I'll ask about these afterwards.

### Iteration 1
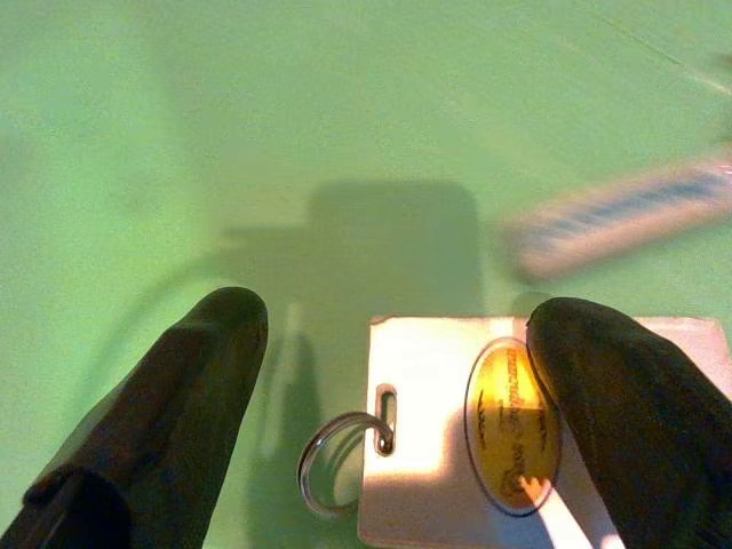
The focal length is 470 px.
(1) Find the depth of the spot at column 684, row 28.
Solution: About 13.3cm.

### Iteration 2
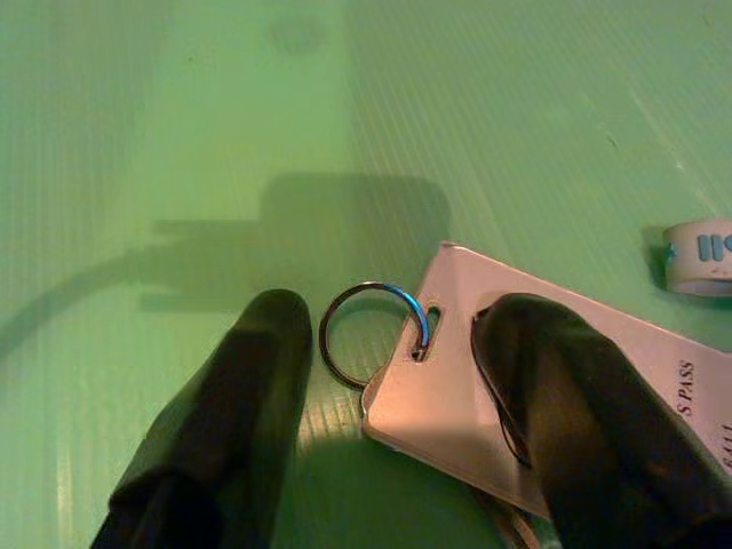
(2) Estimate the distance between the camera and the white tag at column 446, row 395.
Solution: 9.7cm.
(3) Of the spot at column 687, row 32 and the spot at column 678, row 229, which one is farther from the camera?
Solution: It's the spot at column 687, row 32.
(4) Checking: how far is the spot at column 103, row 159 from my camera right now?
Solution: That's 13.0cm.
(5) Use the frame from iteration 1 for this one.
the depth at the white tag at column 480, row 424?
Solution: Its depth is about 9.8cm.
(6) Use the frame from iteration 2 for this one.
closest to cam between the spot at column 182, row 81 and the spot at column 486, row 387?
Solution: The spot at column 486, row 387, I think.

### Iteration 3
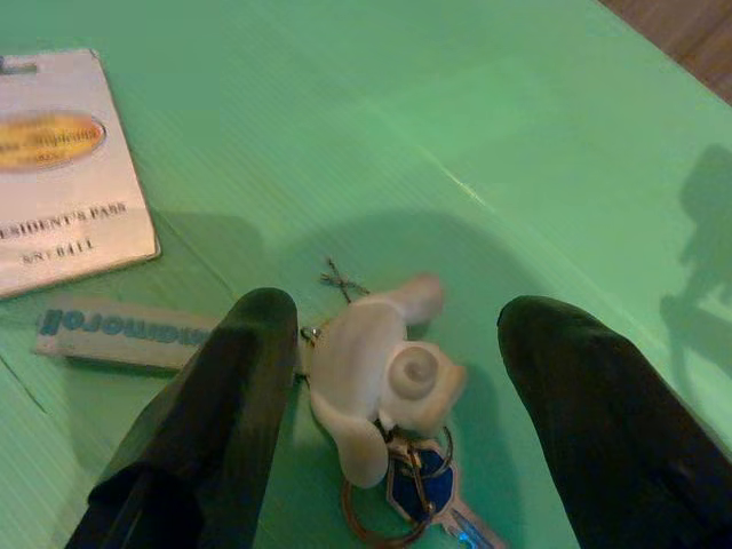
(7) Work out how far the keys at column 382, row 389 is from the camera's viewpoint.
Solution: Roughly 11.1cm from the viewpoint.
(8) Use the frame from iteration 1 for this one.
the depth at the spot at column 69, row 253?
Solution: It's about 14.6cm away.
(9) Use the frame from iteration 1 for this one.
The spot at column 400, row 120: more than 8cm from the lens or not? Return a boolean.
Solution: True

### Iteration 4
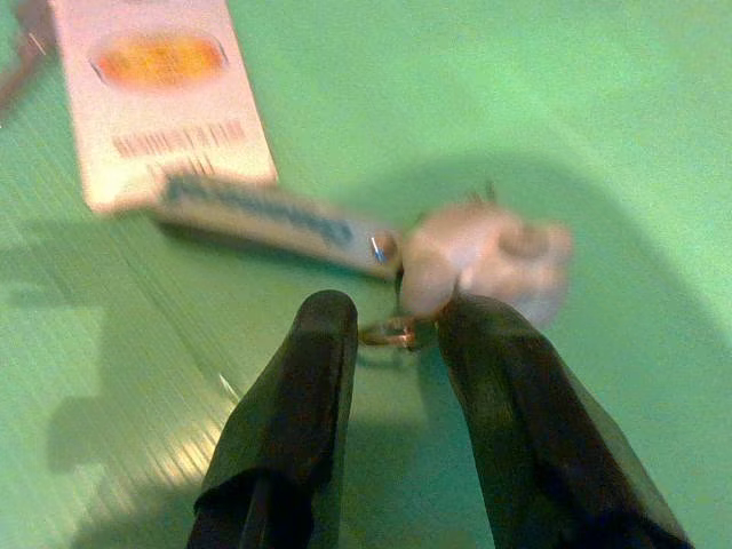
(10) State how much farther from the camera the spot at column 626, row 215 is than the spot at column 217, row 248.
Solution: Roughly 2.9cm farther from the camera.
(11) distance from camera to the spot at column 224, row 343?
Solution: Roughly 11.0cm.
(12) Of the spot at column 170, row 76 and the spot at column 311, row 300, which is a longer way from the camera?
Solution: The spot at column 170, row 76, I'd say.

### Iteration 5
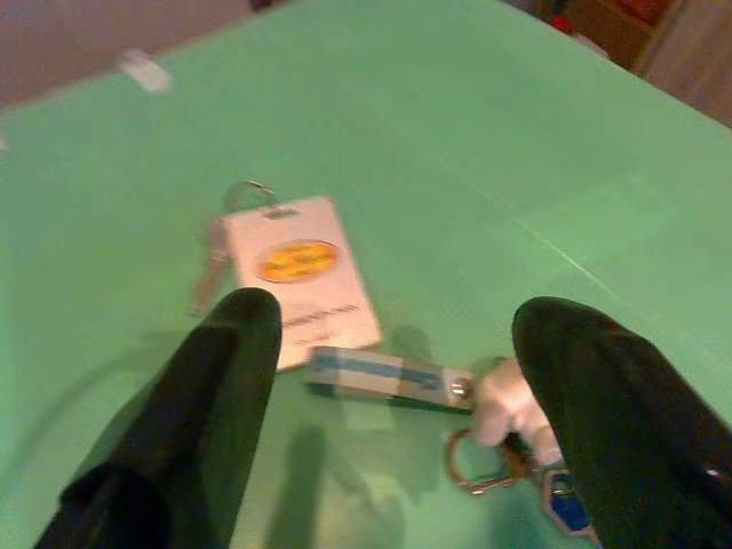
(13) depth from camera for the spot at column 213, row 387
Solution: Maybe 6.4cm.
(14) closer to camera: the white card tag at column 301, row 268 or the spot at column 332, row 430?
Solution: It looks like the spot at column 332, row 430 is nearer.
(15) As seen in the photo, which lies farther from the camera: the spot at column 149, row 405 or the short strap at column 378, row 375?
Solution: I think the short strap at column 378, row 375.
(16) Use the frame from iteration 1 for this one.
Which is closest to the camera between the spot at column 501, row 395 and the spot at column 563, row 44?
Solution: Going with the spot at column 501, row 395.
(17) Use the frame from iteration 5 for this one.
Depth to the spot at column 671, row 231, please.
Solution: Depth: 22.5cm.
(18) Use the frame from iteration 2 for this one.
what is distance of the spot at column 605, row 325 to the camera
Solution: Close to 10.9cm.
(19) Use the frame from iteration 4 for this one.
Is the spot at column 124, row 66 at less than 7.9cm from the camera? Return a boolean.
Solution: False
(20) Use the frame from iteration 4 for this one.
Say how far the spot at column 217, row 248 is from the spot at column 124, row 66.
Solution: Roughly 6.1cm.
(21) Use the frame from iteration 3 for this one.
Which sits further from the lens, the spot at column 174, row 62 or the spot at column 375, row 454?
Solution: That's the spot at column 174, row 62.
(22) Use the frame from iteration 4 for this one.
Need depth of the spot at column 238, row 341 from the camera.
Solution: Depth: 11.0cm.
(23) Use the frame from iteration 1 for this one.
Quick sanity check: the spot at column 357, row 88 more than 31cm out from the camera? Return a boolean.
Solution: False
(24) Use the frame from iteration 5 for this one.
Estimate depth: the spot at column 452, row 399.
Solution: Roughly 17.1cm.
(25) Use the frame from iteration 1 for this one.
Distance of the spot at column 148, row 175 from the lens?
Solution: 15.0cm, roughly.
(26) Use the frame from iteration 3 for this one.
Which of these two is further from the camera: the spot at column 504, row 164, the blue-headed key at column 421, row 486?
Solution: Farther: the spot at column 504, row 164
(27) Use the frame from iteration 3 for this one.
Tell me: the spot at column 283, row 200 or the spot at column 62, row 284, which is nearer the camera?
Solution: The spot at column 62, row 284 sits closer.
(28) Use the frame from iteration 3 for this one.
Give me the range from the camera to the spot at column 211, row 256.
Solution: Roughly 13.5cm.
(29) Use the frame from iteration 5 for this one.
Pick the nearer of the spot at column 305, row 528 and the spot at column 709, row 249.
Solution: It's the spot at column 305, row 528.
